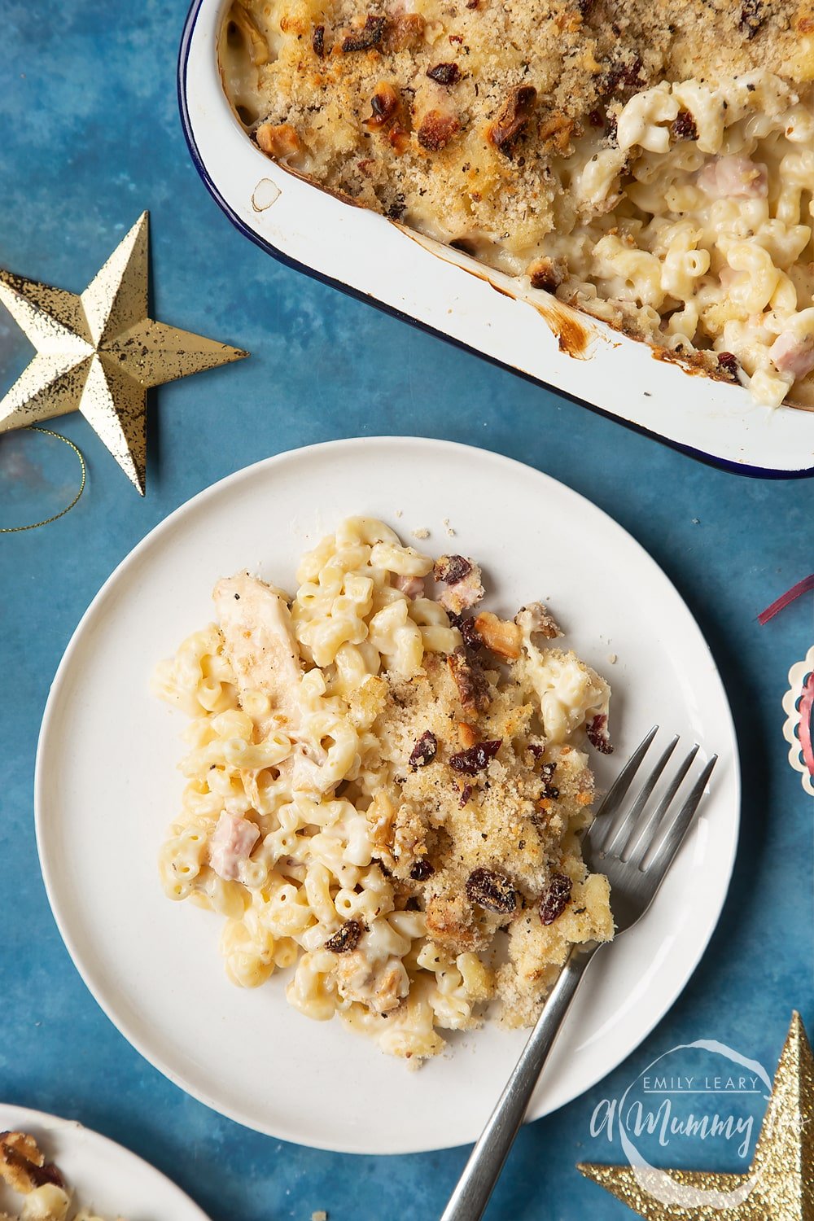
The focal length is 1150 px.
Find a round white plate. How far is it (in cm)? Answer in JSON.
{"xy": [143, 789], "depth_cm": 38.3}
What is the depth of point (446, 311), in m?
0.312
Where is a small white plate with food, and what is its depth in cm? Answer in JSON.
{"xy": [373, 789], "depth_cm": 36.0}
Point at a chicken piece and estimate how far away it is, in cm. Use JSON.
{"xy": [266, 663], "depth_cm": 36.5}
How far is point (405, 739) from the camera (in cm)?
35.8
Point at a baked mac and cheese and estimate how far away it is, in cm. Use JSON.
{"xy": [386, 789], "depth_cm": 35.6}
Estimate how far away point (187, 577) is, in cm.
38.3
